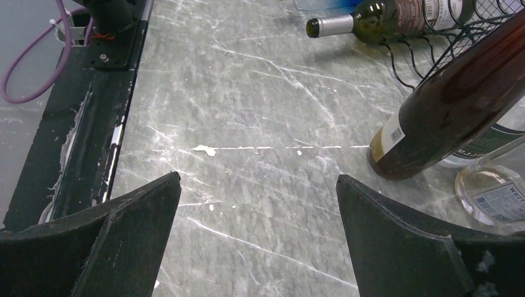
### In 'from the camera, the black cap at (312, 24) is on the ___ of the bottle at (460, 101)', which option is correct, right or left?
left

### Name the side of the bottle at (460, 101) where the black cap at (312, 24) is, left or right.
left

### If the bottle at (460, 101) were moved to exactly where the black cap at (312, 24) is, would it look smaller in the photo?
yes

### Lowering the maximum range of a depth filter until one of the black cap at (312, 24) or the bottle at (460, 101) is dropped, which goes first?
the black cap

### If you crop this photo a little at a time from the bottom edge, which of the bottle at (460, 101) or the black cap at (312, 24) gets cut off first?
the bottle

